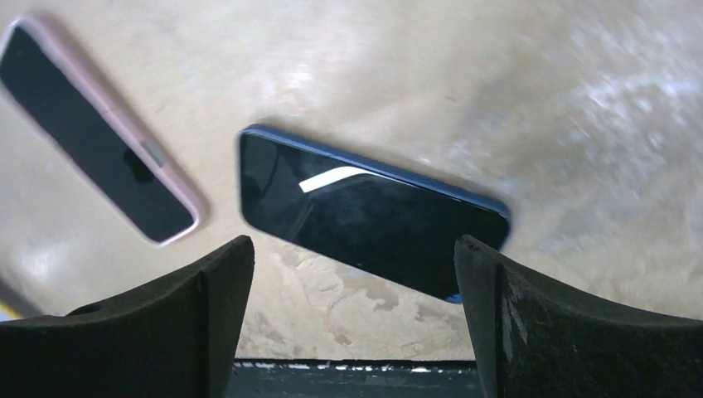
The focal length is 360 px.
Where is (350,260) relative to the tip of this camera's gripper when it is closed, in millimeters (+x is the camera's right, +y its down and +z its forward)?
(-3, 18, 65)

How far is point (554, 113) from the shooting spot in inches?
5.60

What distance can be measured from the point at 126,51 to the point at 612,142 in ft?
0.797

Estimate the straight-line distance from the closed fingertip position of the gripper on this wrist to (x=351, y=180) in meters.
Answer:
0.043

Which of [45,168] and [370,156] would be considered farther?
[45,168]

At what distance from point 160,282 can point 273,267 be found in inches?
6.46

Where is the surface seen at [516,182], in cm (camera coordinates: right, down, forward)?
(7.1, -1.0, 16.3)

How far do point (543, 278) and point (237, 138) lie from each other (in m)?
0.169

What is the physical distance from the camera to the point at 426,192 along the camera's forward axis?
0.566ft

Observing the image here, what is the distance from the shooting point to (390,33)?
0.147 m

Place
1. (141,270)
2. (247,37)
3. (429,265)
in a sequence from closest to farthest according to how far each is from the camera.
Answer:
(247,37) → (429,265) → (141,270)

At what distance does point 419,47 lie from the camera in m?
0.146

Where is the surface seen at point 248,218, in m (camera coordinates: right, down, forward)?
(-0.069, 0.008, 0.225)

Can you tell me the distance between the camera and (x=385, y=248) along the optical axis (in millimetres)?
200

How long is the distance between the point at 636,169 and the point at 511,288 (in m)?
0.094

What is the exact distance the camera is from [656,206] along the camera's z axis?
14.8 centimetres

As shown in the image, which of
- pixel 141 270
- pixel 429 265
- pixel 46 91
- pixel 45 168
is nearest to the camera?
pixel 429 265

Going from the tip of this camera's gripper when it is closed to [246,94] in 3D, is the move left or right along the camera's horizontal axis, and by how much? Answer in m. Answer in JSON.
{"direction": "left", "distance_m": 0.056}

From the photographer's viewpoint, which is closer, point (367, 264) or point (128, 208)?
point (367, 264)

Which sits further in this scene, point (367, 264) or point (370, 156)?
point (367, 264)

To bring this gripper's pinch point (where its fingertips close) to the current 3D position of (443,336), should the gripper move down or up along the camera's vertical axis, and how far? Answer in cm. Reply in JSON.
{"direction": "down", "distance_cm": 7.1}

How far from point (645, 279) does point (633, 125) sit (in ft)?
0.255

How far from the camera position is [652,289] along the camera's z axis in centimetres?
16.8

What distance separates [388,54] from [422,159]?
5.0 centimetres

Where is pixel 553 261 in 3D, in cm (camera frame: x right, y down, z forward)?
(9.7, 2.8, 17.8)

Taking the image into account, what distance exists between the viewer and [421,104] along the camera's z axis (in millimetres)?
158

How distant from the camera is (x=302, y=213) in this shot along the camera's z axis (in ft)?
0.679
